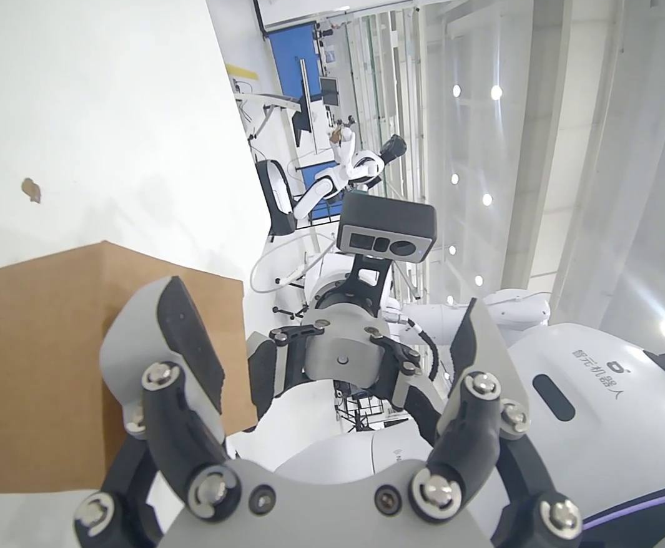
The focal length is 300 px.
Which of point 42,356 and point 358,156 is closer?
point 42,356

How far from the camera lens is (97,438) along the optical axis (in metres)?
0.082

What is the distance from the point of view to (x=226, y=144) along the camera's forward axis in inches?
20.52

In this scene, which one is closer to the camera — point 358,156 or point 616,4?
point 358,156

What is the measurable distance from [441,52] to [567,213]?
368.6 cm

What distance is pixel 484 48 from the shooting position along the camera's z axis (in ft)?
15.713

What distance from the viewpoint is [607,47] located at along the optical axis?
136.94 inches

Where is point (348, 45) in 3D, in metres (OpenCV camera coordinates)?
(0.301, -4.373, 5.768)

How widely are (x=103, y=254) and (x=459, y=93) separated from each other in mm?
7030

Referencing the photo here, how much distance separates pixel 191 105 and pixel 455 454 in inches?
18.96

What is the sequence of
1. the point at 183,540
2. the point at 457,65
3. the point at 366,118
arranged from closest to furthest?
1. the point at 183,540
2. the point at 457,65
3. the point at 366,118

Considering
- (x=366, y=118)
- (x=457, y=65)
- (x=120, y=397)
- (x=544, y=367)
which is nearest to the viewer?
(x=120, y=397)

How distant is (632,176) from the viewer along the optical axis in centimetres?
361.9

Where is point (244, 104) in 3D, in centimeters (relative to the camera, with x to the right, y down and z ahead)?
(-88.5, -170.4, 301.8)

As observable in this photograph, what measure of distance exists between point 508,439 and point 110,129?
31.5cm

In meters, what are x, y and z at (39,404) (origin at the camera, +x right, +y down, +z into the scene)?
(-0.090, 0.040, 0.082)

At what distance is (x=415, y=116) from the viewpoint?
6151mm

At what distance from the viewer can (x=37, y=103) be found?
6.62 inches

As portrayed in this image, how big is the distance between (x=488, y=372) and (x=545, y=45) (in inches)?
230.01

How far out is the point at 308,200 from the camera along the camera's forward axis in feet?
9.611

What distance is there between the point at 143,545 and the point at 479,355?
0.335 feet

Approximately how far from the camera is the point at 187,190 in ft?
1.124
